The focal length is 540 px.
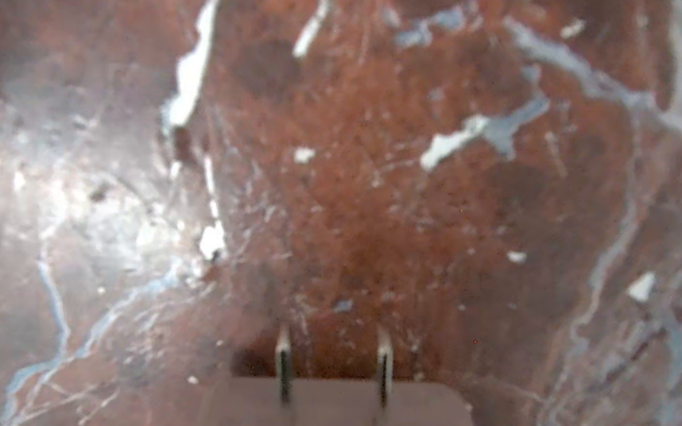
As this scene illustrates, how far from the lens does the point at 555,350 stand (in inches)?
3.41

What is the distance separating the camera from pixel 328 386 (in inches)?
3.19

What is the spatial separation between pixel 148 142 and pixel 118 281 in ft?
0.07

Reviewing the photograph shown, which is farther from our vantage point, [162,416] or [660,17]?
[162,416]

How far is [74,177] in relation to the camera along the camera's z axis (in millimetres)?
78

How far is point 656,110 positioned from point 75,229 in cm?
8.4

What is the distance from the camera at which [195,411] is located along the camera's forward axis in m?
0.09

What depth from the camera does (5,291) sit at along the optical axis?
0.08 metres

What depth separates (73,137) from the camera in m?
0.08

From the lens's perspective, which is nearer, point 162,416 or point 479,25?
point 479,25

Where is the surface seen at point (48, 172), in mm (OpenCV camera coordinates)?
(-43, -5, 78)

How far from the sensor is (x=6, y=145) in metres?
0.08

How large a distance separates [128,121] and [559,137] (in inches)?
2.35

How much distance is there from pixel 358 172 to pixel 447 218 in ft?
0.05

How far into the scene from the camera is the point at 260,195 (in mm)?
79

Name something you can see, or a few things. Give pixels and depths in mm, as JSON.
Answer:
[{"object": "tabletop", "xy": [654, 199], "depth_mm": 79}]

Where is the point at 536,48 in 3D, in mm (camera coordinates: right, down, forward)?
(25, -19, 72)
